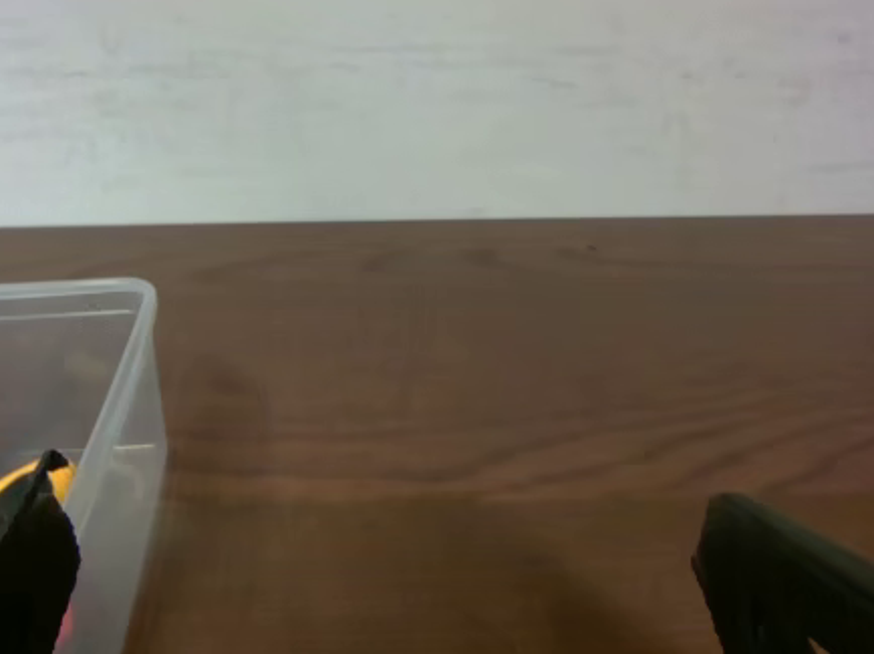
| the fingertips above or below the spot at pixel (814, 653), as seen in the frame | above |
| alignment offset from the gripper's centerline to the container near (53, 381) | 0.169 m to the left / 0.101 m down |
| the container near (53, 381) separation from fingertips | 0.292 m |
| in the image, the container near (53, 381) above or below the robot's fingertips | above |
